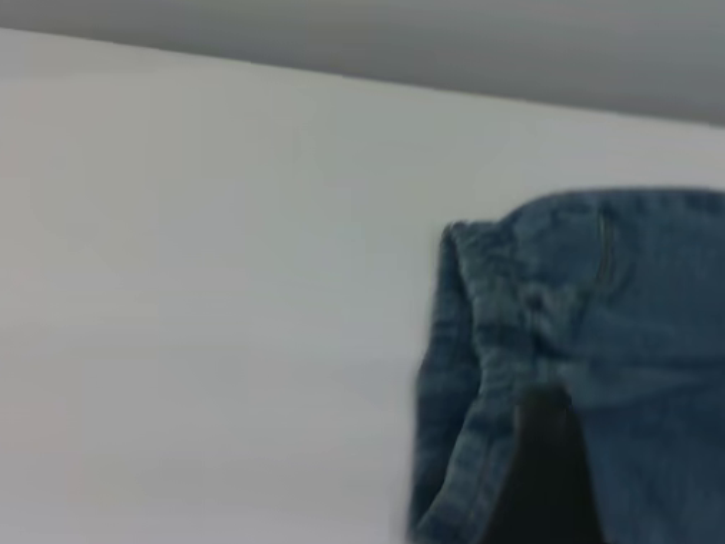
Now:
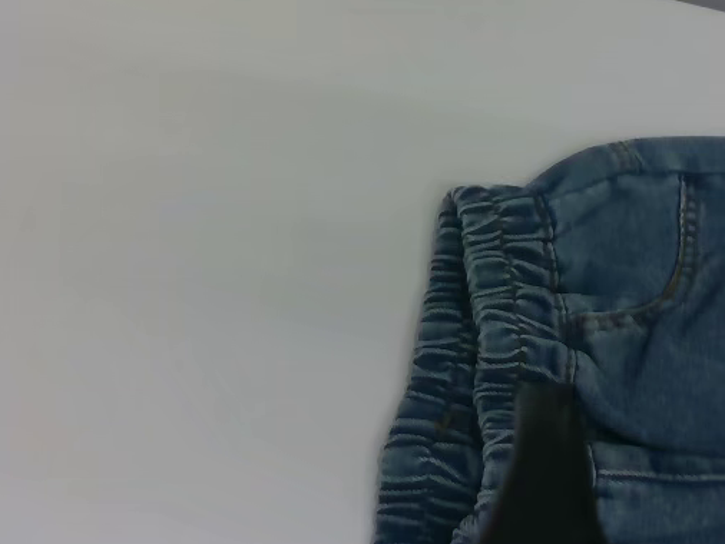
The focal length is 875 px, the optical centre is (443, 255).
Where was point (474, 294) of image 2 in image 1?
[467, 282]
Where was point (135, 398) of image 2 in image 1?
[257, 356]
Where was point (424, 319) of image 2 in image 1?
[437, 302]
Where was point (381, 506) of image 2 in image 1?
[420, 407]
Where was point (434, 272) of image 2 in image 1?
[440, 275]
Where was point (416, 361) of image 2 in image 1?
[433, 328]
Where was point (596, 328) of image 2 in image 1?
[550, 301]
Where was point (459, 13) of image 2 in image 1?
[441, 126]
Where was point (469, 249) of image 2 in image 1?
[462, 258]
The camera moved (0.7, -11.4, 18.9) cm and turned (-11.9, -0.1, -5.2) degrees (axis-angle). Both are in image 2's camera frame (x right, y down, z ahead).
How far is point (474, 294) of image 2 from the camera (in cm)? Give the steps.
Match in image 1: (467, 282)
Lens distortion: small
With the camera's turn undone = (467, 282) rotated by (11.9, 0.1, 5.2) degrees = (475, 101)
Disparity in y = 101 − 294 = -193 px
Pixels from centre = 101 − 255 = -154 px
Depth = (focal length × move down − pixels from centre × move ahead) / disparity = (875 × (-11.4) − (-154) × 18.9) / (-193) = (-9975 − (-2910.6)) / (-193) = -7064.4 / (-193) = 36.6 cm
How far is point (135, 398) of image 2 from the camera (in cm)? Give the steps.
Match in image 1: (257, 356)
Lens distortion: small
With the camera's turn undone = (257, 356) rotated by (11.9, 0.1, 5.2) degrees = (259, 157)
Disparity in y = 157 − 398 = -241 px
Pixels from centre = 157 − 255 = -98 px
Depth = (focal length × move down − pixels from centre × move ahead) / disparity = (875 × (-11.4) − (-98) × 18.9) / (-241) = (-9975 − (-1852.2)) / (-241) = -8122.8 / (-241) = 33.7 cm
